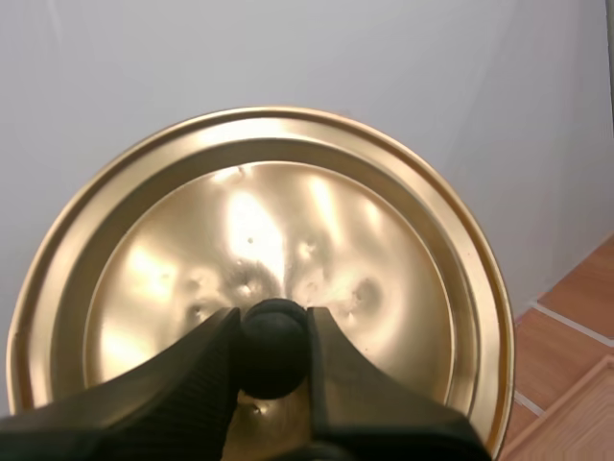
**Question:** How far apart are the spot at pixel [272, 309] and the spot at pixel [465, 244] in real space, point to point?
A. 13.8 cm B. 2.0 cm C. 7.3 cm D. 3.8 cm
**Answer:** C

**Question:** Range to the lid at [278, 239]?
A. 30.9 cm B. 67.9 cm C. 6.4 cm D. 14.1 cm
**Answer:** D

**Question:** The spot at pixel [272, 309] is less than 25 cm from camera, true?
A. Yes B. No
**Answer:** A

